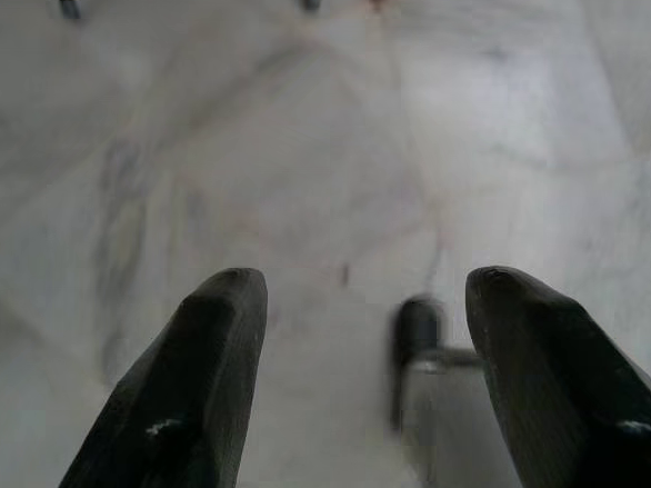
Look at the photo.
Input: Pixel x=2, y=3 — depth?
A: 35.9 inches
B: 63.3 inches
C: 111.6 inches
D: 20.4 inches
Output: A: 35.9 inches
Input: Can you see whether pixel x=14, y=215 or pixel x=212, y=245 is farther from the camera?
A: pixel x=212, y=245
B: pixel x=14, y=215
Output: B: pixel x=14, y=215
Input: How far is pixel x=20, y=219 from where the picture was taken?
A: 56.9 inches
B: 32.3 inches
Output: B: 32.3 inches
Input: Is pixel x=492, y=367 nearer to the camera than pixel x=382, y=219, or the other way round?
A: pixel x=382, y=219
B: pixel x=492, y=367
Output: B: pixel x=492, y=367
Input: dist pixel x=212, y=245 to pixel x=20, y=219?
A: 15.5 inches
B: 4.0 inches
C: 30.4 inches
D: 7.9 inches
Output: A: 15.5 inches
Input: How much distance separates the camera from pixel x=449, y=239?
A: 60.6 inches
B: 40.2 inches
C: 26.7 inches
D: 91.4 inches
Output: C: 26.7 inches
